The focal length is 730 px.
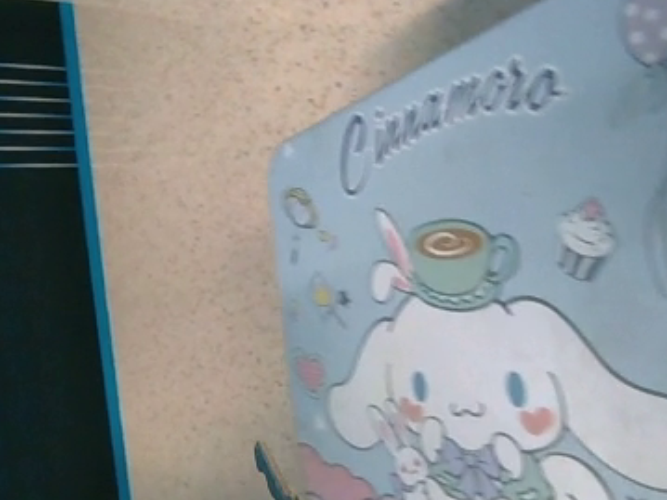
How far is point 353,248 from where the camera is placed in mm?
217

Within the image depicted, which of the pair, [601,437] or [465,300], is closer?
[601,437]

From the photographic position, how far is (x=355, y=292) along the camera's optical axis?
0.22m

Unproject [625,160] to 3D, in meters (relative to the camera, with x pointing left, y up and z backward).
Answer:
(-0.056, 0.017, -0.141)

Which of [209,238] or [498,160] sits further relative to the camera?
[209,238]

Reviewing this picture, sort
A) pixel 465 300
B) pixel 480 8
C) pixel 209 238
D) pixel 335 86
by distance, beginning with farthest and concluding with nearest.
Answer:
pixel 209 238 > pixel 335 86 > pixel 480 8 > pixel 465 300

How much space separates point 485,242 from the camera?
0.17 m

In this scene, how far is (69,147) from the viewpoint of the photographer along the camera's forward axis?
2.590ft

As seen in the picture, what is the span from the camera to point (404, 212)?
197mm

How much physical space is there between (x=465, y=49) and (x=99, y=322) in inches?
26.14

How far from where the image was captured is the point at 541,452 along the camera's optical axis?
162mm

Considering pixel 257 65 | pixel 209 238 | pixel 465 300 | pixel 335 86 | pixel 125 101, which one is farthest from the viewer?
pixel 125 101

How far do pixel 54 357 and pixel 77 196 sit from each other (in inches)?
6.92

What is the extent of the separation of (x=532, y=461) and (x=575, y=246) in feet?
0.17

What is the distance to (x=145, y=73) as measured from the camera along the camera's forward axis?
22.60 inches

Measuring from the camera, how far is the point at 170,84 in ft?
1.75

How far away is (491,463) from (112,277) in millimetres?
562

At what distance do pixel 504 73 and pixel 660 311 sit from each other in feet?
0.21

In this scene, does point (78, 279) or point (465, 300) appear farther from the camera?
point (78, 279)

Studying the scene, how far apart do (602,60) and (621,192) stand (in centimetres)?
2.6

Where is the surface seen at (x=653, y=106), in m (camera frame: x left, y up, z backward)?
(-0.059, 0.026, -0.136)

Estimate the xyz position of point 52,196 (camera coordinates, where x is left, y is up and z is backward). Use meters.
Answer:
(0.300, 0.057, -0.771)

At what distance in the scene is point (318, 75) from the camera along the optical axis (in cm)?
36.8
